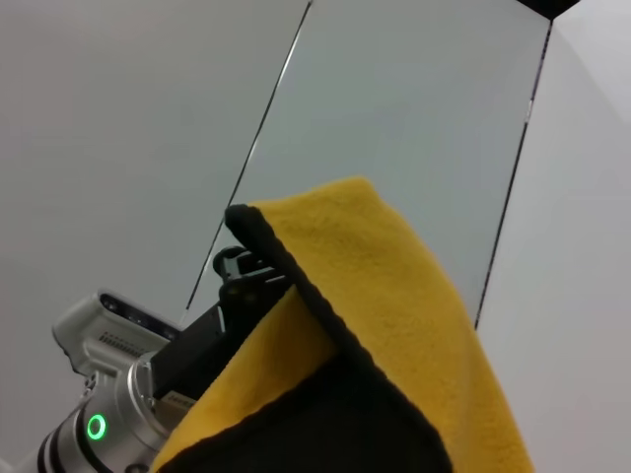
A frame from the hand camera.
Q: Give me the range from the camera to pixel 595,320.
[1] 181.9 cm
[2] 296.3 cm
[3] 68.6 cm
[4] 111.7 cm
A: 3
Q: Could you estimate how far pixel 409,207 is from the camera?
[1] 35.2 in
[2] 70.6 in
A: 1
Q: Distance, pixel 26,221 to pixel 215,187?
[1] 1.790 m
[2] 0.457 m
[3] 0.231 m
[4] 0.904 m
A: 3
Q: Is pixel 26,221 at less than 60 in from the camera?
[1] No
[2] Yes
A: 2
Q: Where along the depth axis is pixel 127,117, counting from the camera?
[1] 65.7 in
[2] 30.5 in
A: 2
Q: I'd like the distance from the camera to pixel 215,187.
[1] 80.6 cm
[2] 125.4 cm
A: 1
